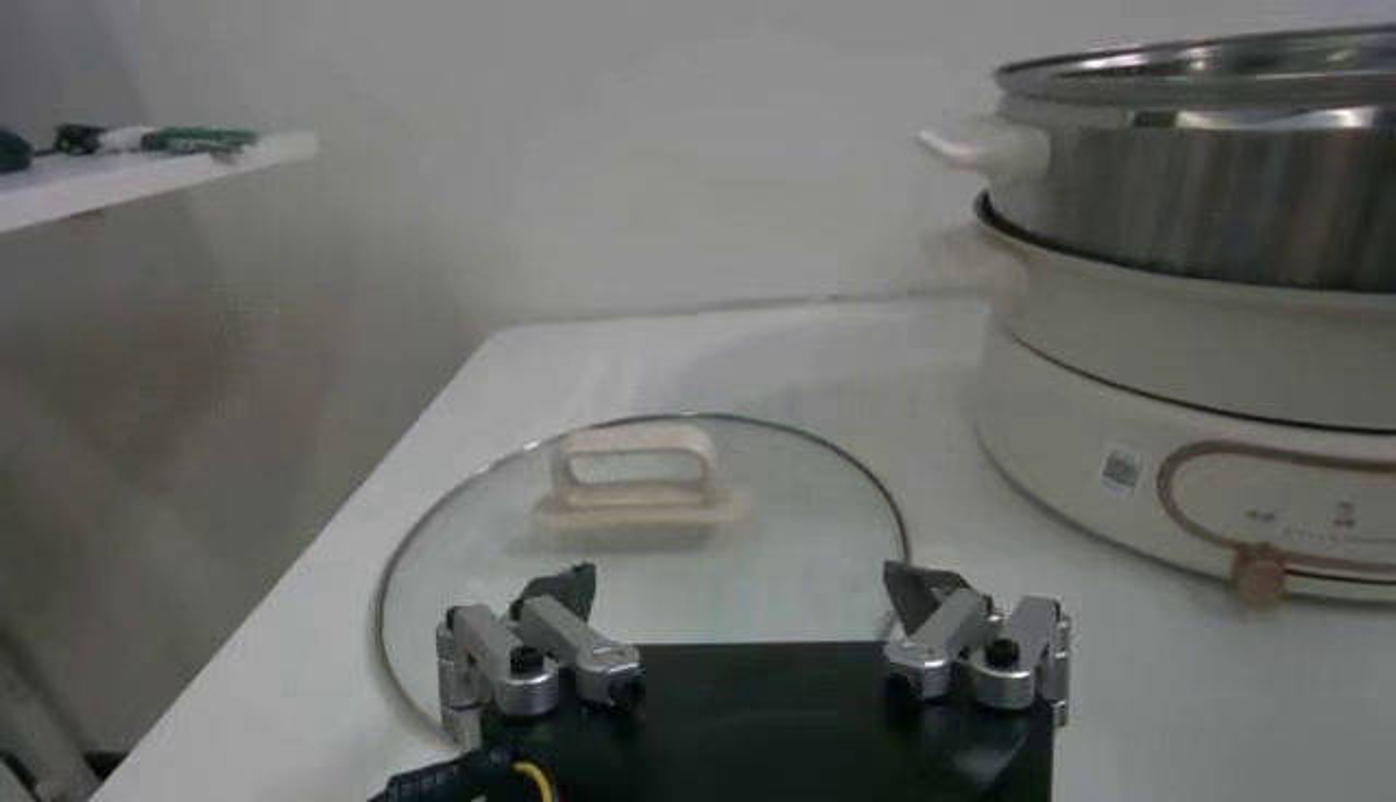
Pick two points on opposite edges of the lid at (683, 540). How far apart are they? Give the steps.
Physical size ≈ 29.0 cm
Opposite edges: (375, 600), (893, 501)
Apparent size = √((893 − 375)² + (600 − 501)²) = 527 px
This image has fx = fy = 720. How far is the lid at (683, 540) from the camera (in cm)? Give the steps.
Depth = focal length × physical size / apparent size = 720 × 29.0 / 527 = 39.6 cm
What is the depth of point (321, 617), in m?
0.374
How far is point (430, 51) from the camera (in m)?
0.647
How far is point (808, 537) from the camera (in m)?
0.395
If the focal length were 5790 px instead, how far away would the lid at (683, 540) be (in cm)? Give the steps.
Depth = focal length × physical size / apparent size = 5790 × 29.0 / 527 = 318.6 cm
